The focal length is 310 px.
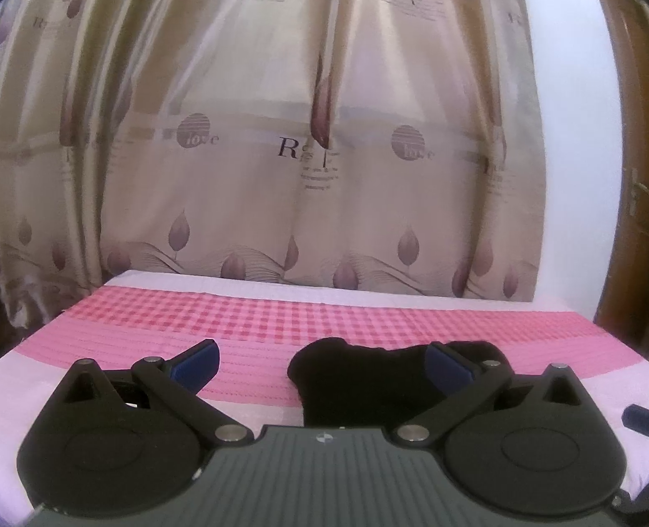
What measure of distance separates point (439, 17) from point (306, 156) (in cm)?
50.0

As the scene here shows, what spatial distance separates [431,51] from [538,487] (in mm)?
780

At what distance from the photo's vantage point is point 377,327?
52.0 cm

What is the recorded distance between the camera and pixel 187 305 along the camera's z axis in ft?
1.648

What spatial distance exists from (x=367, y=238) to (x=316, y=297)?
173mm

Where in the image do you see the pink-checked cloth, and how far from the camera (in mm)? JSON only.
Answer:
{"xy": [251, 324], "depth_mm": 475}

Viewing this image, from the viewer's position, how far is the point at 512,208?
0.645 m

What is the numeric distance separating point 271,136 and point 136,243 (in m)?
0.376

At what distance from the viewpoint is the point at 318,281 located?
672mm

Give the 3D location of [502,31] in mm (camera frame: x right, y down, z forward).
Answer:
(454, -599, 522)

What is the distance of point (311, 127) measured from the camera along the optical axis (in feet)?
1.869

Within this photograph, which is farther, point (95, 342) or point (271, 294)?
point (271, 294)

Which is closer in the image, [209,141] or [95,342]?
[95,342]

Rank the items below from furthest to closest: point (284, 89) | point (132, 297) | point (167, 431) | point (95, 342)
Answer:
point (284, 89), point (132, 297), point (95, 342), point (167, 431)

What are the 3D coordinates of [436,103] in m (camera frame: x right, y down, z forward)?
(0.250, -0.360, 0.597)

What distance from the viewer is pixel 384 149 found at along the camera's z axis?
2.038 ft

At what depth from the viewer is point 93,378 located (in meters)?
0.066

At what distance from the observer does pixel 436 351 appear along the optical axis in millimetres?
119
